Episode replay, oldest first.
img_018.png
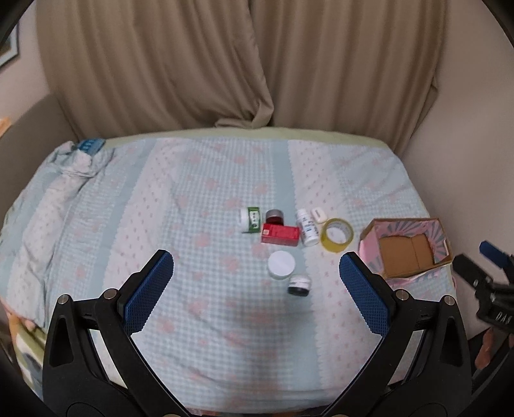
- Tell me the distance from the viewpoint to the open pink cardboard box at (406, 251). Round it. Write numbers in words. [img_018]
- Fifty centimetres
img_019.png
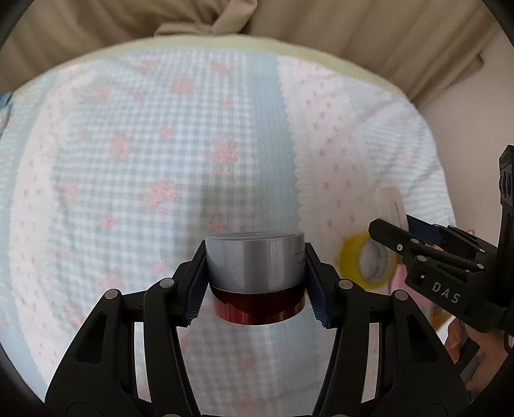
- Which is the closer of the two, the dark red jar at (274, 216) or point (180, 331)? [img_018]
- Point (180, 331)
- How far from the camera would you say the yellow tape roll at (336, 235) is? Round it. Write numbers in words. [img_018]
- Fifty-five centimetres
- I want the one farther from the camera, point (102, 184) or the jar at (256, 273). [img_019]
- Point (102, 184)
